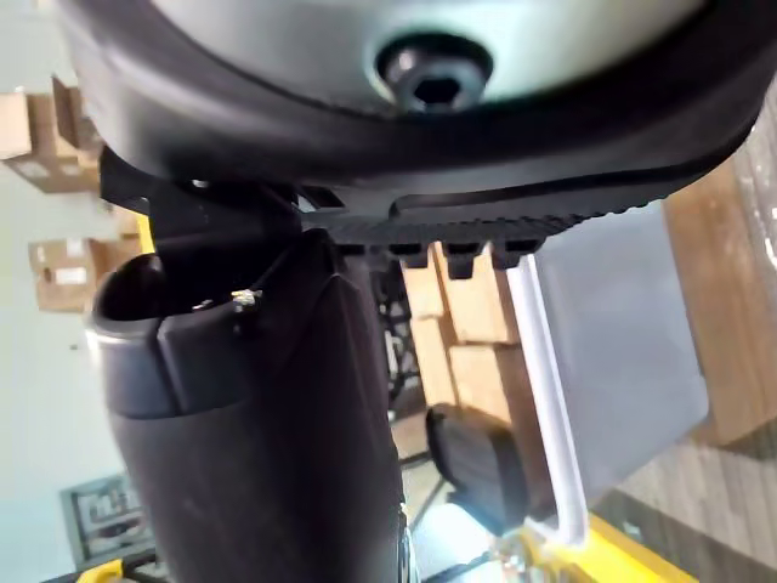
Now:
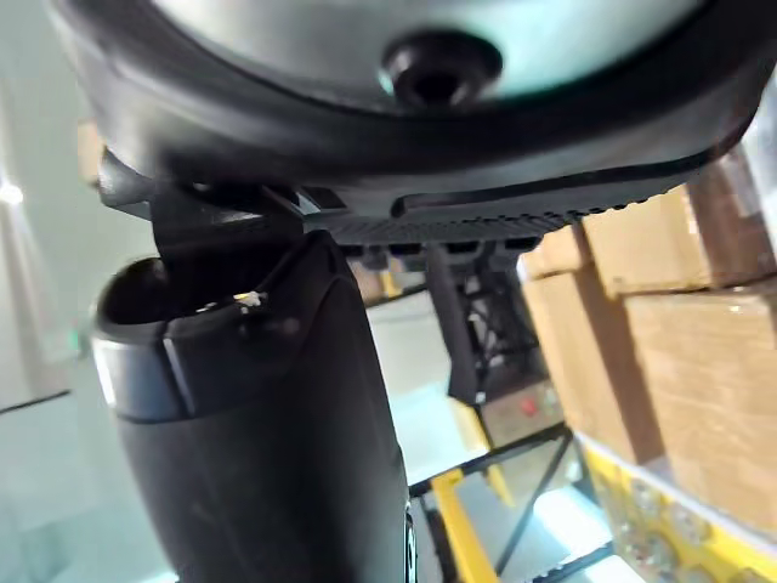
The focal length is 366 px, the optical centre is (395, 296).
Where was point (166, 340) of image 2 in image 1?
on the gripper
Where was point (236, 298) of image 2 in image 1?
on the gripper
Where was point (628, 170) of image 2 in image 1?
on the gripper
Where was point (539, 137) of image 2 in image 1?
on the gripper
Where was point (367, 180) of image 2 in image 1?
on the gripper
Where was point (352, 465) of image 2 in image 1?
on the gripper
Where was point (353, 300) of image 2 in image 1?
on the gripper
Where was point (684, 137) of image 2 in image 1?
on the gripper
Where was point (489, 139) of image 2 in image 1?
on the gripper
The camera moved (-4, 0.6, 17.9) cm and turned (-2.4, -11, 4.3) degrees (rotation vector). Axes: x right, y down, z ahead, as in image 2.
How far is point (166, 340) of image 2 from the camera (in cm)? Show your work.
In image 1: it moves with the camera, so can't triangulate
Depth ~ 4.8 cm
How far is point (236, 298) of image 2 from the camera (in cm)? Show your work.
In image 1: it moves with the camera, so can't triangulate
Depth ~ 5.2 cm
